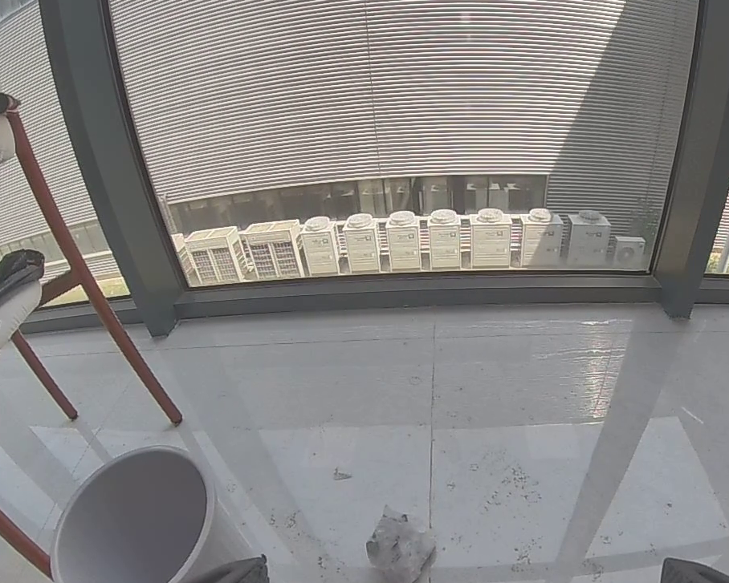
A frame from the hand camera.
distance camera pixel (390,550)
50.5 cm.
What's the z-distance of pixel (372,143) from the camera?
91.8 cm.
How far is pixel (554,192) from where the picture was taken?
87.8 cm.
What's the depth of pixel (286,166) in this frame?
98.4 cm.
